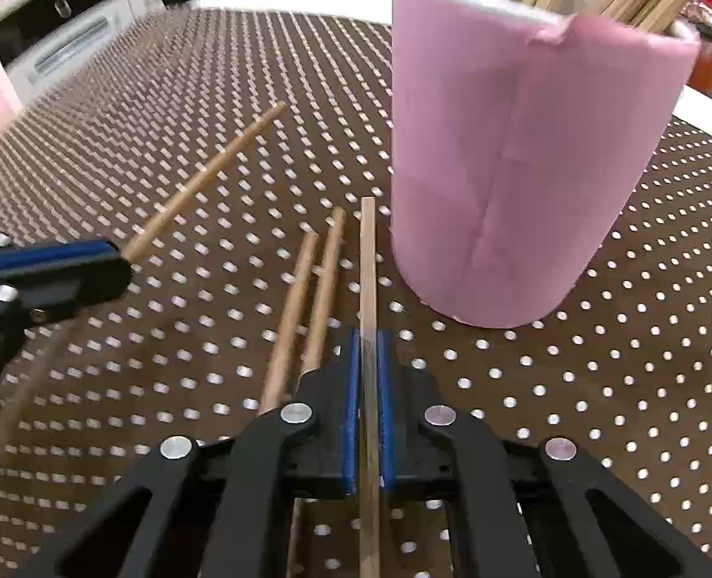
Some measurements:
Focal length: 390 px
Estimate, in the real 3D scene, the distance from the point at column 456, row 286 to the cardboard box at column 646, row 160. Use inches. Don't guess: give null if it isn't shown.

null

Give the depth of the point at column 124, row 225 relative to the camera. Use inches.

Roughly 6.9 inches.

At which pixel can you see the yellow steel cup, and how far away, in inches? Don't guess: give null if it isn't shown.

null

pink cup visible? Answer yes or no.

yes

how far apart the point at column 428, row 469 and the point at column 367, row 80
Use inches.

Close to 9.0 inches.

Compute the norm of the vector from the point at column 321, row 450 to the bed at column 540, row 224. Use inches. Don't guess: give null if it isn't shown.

null

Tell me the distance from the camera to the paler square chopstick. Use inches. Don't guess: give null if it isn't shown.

The camera is 5.8 inches from the paler square chopstick.

